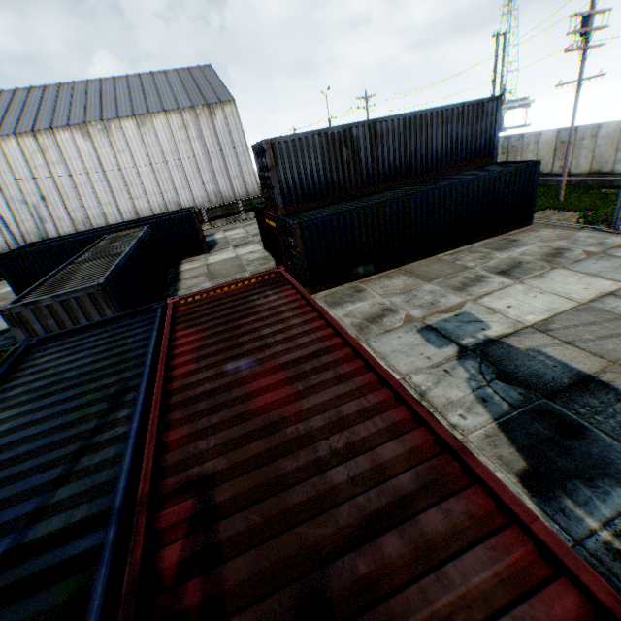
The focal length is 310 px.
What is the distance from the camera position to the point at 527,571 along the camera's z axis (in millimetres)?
1785

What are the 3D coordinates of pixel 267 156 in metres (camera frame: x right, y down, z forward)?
(-1.76, -6.28, 12.67)

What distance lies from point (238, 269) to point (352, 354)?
15.2m

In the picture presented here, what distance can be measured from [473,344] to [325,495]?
7150mm

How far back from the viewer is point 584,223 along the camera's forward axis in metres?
14.0

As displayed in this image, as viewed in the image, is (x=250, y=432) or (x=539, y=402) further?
(x=539, y=402)

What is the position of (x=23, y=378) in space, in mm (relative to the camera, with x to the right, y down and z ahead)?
(-4502, 1074, 4875)

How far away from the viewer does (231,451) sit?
9.49ft

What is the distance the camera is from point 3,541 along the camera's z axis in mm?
2508

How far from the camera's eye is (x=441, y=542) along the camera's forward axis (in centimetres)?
198

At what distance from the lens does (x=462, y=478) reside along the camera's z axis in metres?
2.31

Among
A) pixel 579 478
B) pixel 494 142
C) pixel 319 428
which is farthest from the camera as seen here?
pixel 494 142

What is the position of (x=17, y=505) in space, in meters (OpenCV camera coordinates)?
(-2.64, 1.75, 2.80)

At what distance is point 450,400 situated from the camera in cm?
668

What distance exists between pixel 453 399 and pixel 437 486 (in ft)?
16.2

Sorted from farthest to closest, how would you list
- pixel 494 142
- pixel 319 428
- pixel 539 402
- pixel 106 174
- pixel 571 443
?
pixel 106 174, pixel 494 142, pixel 539 402, pixel 571 443, pixel 319 428

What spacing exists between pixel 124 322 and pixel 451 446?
242 inches

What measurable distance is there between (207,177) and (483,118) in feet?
88.2

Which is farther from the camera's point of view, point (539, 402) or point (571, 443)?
point (539, 402)

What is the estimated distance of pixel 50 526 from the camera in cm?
255

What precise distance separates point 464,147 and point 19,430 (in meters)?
19.0

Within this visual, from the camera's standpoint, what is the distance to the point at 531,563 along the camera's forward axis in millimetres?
1812

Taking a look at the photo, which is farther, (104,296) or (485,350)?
(104,296)
